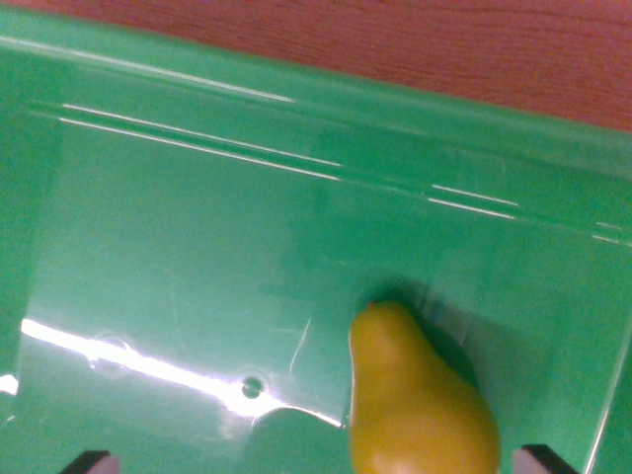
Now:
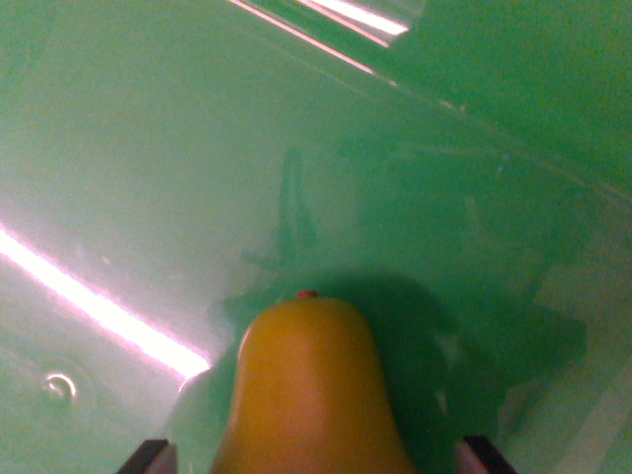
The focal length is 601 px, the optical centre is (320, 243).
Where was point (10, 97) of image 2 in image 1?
[194, 244]
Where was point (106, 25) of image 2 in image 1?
[235, 196]
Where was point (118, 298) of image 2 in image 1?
[273, 330]
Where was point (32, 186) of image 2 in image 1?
[215, 285]
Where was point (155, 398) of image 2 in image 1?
[305, 376]
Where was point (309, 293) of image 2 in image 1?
[373, 302]
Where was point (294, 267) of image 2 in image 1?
[359, 290]
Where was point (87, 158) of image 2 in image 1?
[240, 264]
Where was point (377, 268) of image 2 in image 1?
[401, 279]
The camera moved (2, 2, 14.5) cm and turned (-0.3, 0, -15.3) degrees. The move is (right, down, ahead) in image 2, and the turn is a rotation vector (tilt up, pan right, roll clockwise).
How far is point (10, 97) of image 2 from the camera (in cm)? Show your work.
Same point in image 1: (194, 244)
Lens distortion: small
With the camera's turn undone = (194, 244) rotated by (0.3, 0, 15.3) degrees = (199, 208)
Disparity in x = 199 − 10 = 189 px
Pixels from centre = 199 − 320 = -121 px
Depth = (focal length × move right − pixels from centre × move ahead) / disparity = (601 × 2 − (-121) × 14.5) / 189 = (1202 − (-1754.5)) / 189 = 2956.5 / 189 = 15.6 cm
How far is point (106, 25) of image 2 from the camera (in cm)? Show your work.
Same point in image 1: (235, 196)
Lens distortion: small
With the camera's turn undone = (235, 196) rotated by (0.3, 0, 15.3) degrees = (251, 172)
Disparity in y = 172 − 25 = 147 px
Pixels from centre = 172 − 243 = -71 px
Depth = (focal length × move down − pixels from centre × move ahead) / disparity = (601 × 2 − (-71) × 14.5) / 147 = (1202 − (-1029.5)) / 147 = 2231.5 / 147 = 15.2 cm
